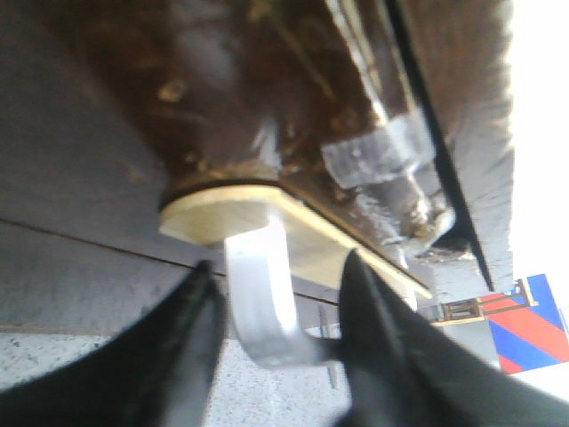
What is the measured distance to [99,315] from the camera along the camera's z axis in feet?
0.536

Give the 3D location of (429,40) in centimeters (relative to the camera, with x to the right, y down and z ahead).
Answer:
(2.0, -2.1, 6.1)

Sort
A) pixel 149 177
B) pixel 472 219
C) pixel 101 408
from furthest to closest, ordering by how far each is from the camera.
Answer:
pixel 472 219
pixel 149 177
pixel 101 408

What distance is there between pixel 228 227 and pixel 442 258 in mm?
116

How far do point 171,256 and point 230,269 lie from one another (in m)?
0.029

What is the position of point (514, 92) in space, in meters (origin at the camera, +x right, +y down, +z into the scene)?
(0.039, -0.017, 0.075)

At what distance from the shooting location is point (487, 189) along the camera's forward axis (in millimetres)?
113

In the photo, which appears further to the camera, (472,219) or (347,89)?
(472,219)

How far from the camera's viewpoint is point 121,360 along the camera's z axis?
0.241 ft

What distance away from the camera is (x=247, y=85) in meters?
0.064

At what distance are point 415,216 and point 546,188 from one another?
4.1cm

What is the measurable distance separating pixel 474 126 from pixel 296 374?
1.264ft

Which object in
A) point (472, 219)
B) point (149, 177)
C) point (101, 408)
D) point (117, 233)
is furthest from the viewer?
point (472, 219)

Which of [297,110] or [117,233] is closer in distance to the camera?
[297,110]

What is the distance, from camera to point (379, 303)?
0.096 m

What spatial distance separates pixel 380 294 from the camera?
9.9 centimetres

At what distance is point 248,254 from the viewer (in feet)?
0.335

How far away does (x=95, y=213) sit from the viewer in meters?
0.094

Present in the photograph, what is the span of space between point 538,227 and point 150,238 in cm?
14.2

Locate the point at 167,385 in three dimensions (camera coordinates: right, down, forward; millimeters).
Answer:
(-20, 33, 76)

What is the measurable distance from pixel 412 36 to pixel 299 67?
1.6 centimetres

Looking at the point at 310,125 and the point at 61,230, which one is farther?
the point at 61,230

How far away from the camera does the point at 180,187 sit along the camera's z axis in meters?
0.088
